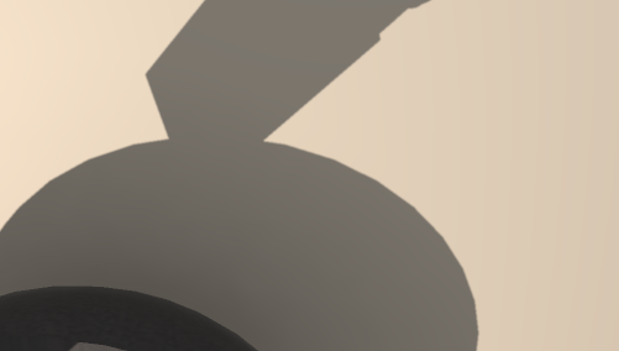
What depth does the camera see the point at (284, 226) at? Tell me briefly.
Estimated at 6.0 inches.

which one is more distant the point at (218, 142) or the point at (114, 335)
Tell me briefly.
It would be the point at (218, 142).

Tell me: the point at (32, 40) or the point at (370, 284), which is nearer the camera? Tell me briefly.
The point at (32, 40) sits closer.

